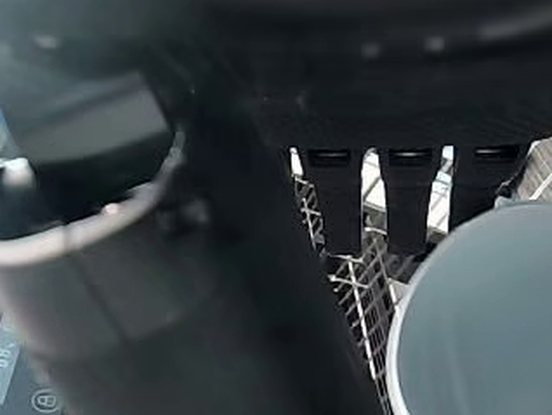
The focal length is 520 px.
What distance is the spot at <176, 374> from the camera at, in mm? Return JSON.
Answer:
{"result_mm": 46}
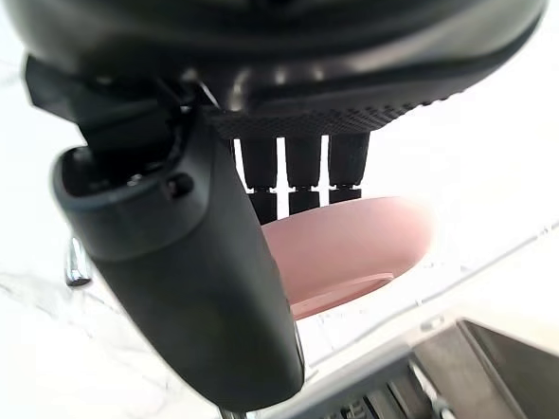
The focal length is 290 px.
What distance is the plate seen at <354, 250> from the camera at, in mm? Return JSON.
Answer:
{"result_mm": 114}
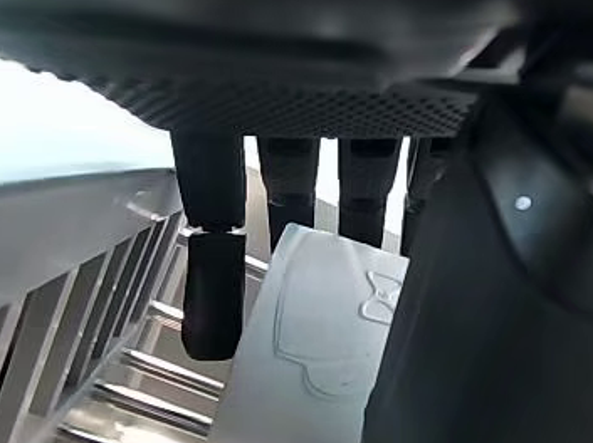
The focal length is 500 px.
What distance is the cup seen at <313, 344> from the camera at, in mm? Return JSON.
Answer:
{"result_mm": 105}
